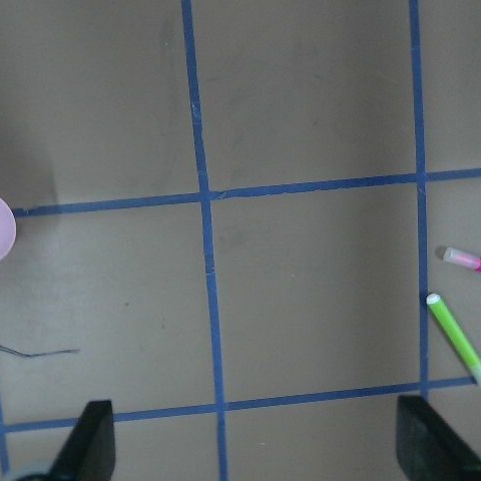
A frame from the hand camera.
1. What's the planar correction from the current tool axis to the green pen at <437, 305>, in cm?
23.2cm right; 5.4cm down
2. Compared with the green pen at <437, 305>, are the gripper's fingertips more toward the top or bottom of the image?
Bottom
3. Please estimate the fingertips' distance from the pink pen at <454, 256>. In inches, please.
About 17.4in
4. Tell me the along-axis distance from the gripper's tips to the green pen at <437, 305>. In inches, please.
About 14.0in
